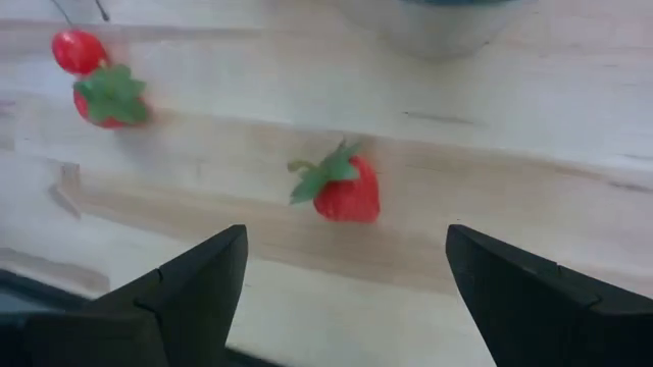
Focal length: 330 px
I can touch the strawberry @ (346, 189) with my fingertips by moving 0.1 centimetres left, 0.3 centimetres up and 3.6 centimetres forward.
